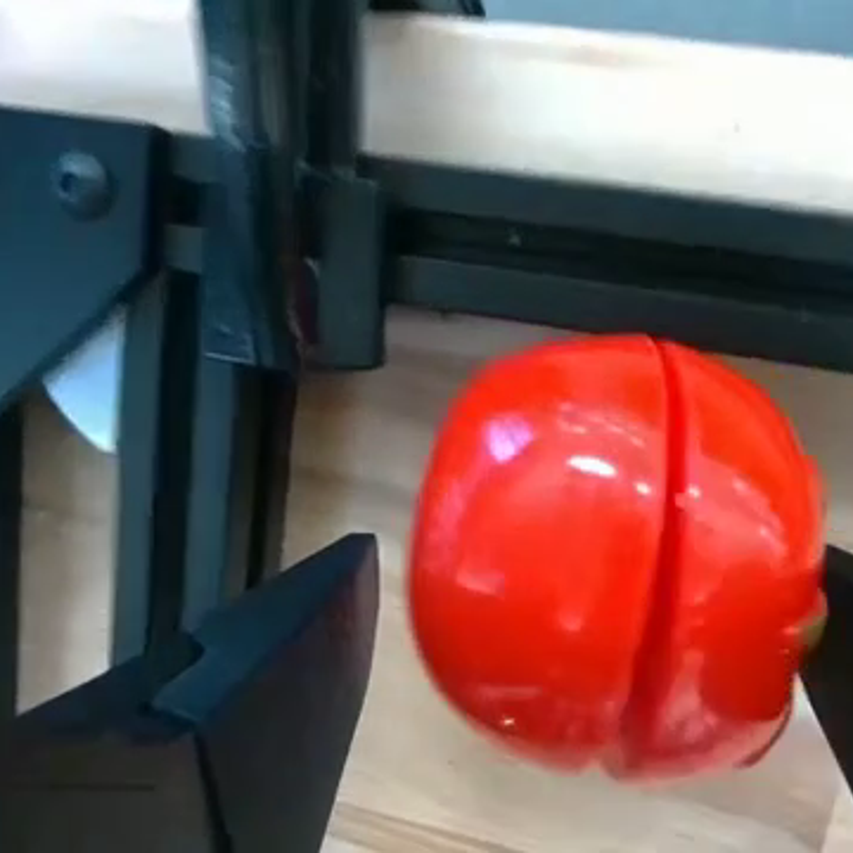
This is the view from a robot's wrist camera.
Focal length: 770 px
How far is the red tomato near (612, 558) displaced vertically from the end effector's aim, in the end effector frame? Up by 1.6 cm.
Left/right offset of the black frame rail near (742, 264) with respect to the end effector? Right by 2.2 cm.
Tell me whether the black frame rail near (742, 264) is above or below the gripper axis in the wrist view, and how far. Up by 4.1 cm.
